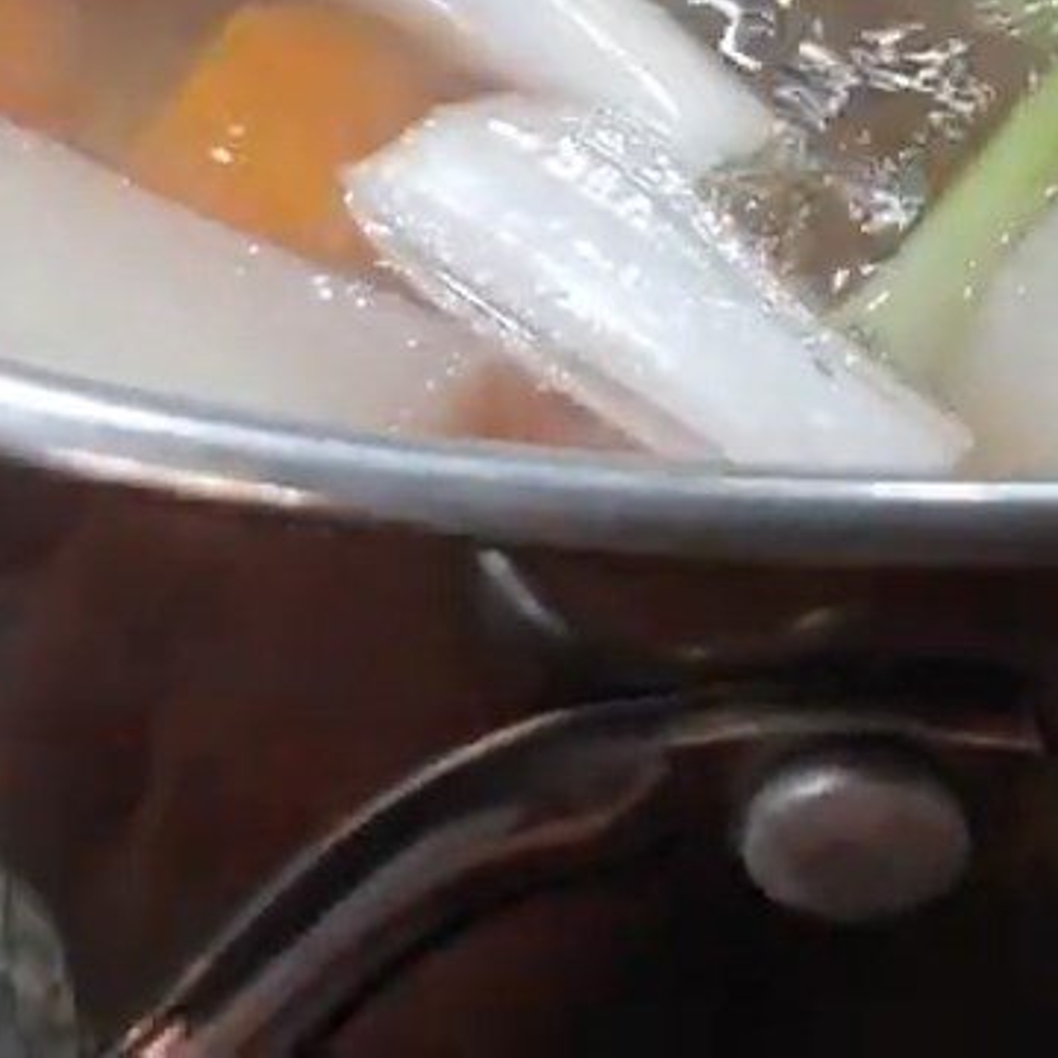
1. How wide is the carrot piece at (283, 124) from the gripper's point of view?
Options: 23 mm | 12 mm
23 mm
2. Tell me the distance from the viewpoint to the carrot piece at (283, 124).
Options: 237 mm | 428 mm
428 mm
